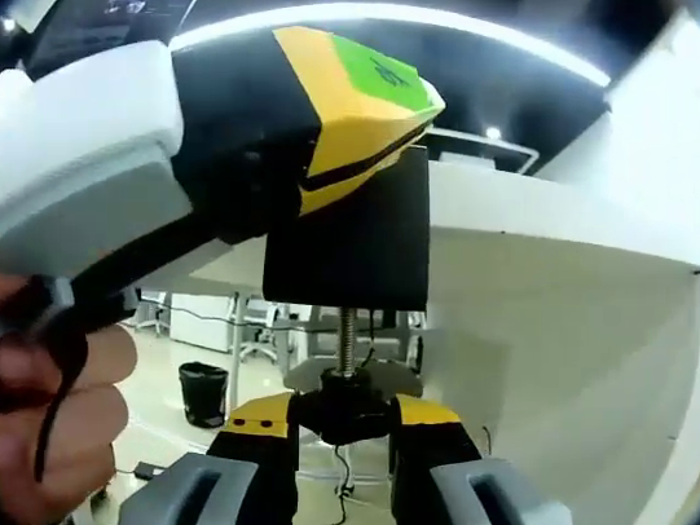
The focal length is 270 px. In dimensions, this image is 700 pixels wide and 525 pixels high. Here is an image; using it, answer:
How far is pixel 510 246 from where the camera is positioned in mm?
98

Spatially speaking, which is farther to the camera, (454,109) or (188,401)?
(454,109)

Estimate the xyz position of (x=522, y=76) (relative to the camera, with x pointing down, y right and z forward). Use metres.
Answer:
(-1.867, 1.732, 1.864)

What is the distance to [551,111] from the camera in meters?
2.170

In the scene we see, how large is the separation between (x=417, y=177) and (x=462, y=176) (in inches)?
0.69

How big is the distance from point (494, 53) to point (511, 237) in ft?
9.255

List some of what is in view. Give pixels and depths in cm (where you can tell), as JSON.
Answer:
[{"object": "black knob", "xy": [353, 409], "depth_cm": 8.8}, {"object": "black clamp fixture", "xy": [347, 245], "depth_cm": 7.9}, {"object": "black bin", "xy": [201, 392], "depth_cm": 108.7}, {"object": "white desk", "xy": [555, 265]}, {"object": "threaded screw", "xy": [347, 335], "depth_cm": 9.5}]

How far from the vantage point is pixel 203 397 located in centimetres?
109.1

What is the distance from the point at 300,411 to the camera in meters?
0.091

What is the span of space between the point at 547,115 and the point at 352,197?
3.635 metres

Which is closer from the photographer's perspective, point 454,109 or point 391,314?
point 391,314

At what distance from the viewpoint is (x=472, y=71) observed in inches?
79.94

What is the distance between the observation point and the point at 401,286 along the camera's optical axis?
3.05 inches

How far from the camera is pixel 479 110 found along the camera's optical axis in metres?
2.588

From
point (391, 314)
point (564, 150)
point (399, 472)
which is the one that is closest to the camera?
point (399, 472)

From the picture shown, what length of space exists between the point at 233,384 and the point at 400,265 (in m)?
1.353

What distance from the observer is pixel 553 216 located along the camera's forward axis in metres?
0.081

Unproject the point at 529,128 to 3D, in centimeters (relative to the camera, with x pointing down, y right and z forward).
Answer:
(-170.2, 228.5, 261.9)
